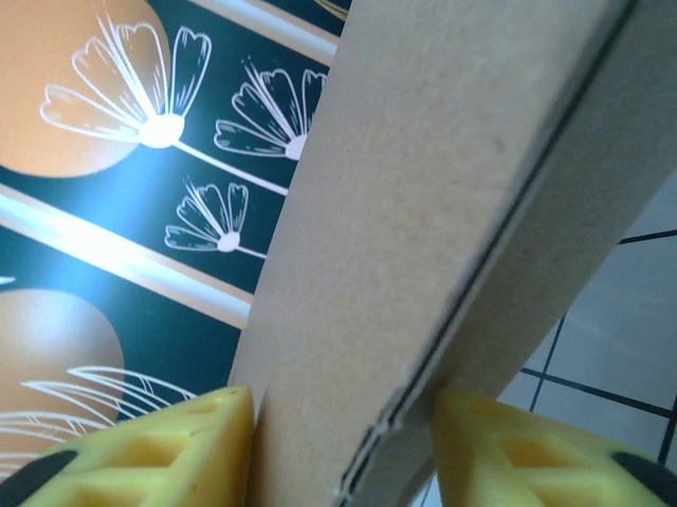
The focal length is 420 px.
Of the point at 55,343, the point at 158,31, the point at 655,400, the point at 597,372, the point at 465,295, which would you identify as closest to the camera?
the point at 465,295

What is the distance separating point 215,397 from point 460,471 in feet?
0.160

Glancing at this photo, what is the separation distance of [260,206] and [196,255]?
0.319 ft

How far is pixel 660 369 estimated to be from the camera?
0.208 metres

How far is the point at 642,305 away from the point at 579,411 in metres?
0.071

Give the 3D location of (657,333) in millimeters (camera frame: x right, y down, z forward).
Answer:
(169, 41, 218)

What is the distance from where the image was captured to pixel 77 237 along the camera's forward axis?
49.0 cm

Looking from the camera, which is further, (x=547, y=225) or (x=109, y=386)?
(x=109, y=386)

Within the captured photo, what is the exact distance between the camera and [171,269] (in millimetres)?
498

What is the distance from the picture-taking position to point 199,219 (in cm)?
50.7

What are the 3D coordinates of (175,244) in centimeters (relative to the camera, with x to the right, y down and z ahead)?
(-19.4, -1.4, 50.1)

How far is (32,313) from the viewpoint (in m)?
0.477

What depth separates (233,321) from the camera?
50.0 cm

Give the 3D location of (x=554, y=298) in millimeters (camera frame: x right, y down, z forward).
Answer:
(38, 7, 72)

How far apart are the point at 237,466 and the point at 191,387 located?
0.448m

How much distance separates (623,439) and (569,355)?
0.229 feet

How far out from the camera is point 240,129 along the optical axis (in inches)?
20.57

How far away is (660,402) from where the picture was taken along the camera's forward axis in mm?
200

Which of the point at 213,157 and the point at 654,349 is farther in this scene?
the point at 213,157

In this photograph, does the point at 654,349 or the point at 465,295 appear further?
the point at 654,349

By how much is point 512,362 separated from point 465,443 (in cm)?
2.1

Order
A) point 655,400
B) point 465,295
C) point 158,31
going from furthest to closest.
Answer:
point 158,31 > point 655,400 > point 465,295

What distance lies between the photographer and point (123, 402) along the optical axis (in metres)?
0.478
